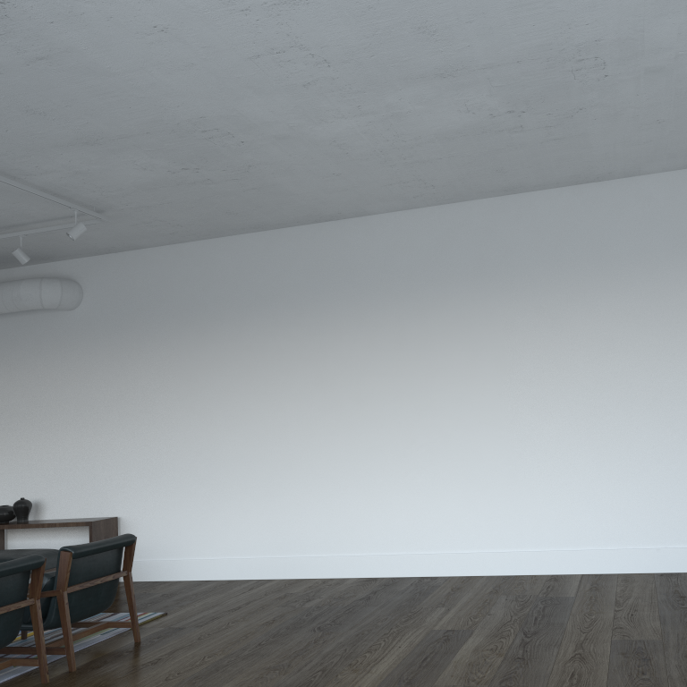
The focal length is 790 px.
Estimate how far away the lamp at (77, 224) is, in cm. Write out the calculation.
Edges: (78, 210), (68, 237)
Actual size ~ 22.2 cm
Apparent size = sqrt((78 - 68)**2 + (237 - 210)**2) = 29 px
Distance = focal length * actual size / apparent size = 790 * 22.2 / 29 = 604.8 cm
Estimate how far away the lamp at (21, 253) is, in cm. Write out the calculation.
Edges: (19, 237), (29, 261)
Actual size ~ 22.5 cm
Apparent size = sqrt((29 - 19)**2 + (261 - 237)**2) = 26 px
Distance = focal length * actual size / apparent size = 790 * 22.5 / 26 = 683.7 cm
